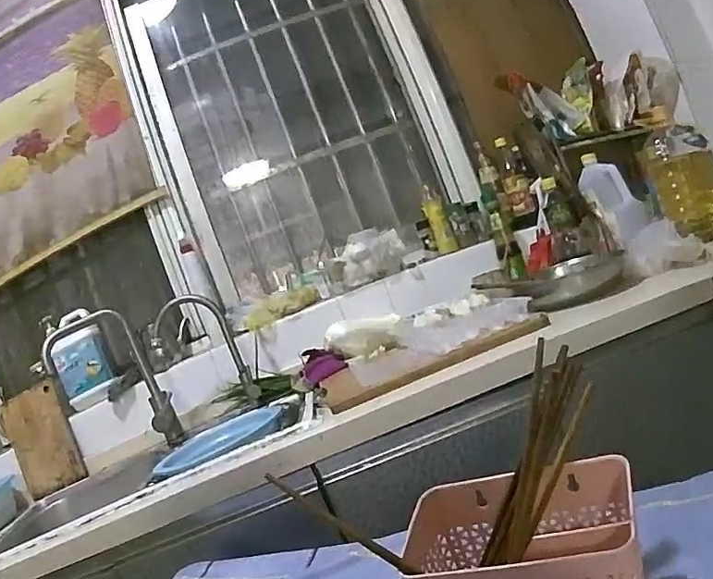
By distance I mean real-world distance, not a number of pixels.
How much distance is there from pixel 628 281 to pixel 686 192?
0.250 meters

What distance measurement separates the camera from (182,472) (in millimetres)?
895

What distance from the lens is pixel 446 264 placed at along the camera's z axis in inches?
53.60

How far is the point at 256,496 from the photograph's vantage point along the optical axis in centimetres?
80.4

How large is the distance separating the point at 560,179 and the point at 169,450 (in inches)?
41.40

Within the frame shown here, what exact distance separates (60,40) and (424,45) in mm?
1026

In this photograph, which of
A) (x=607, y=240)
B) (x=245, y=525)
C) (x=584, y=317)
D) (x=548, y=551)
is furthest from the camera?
(x=607, y=240)

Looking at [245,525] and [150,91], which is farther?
[150,91]

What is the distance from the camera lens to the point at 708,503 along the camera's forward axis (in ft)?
1.406

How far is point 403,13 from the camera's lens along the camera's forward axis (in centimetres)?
145.4

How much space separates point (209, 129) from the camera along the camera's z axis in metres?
1.583

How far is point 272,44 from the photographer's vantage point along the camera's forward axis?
161.1 cm

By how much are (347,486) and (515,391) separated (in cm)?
29.2

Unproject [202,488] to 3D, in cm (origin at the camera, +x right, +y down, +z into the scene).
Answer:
(-23.8, 28.7, 79.7)

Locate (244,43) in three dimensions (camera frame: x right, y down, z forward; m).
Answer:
(-0.348, -0.765, 1.604)

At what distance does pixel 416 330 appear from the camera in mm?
1070

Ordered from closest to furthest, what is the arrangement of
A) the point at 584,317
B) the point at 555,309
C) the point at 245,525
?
1. the point at 245,525
2. the point at 584,317
3. the point at 555,309

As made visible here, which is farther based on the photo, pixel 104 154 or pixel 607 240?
pixel 104 154

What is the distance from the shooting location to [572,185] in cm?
122.6

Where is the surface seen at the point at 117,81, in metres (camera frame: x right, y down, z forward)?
(-0.650, -0.600, 1.400)

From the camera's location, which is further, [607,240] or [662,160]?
[607,240]

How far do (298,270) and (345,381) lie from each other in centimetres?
61.5

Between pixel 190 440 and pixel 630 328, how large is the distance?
872mm
